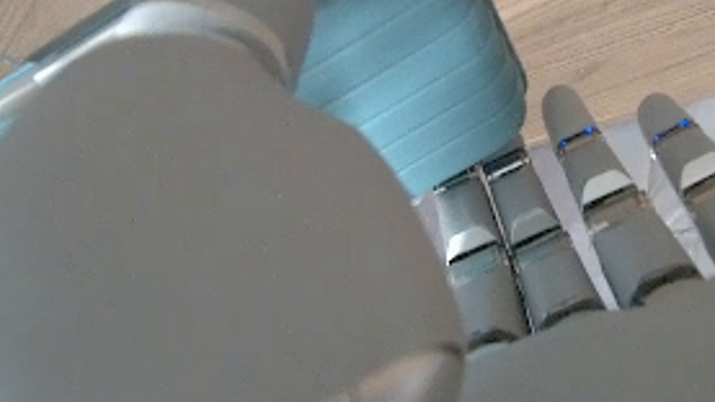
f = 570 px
How far from the surface at (483, 63) is the surface at (641, 60)?
1: 28.5 cm
2: 13.9 cm
Answer:
1
camera to the surface at (434, 47) longer than camera to the surface at (641, 60)?
1: Yes
2: No
Answer:
2
what depth is the surface at (326, 47) at
1: 8.3 cm
2: 5.3 cm
3: 12.8 cm
4: 19.8 cm
Answer:
3
Estimate the distance between the camera and the surface at (483, 63).
1: 13.1 cm
2: 7.5 cm
Answer:
1
At what distance from the camera does the surface at (625, 70) appear?
1: 69.5 cm
2: 37.3 cm
Answer:
2
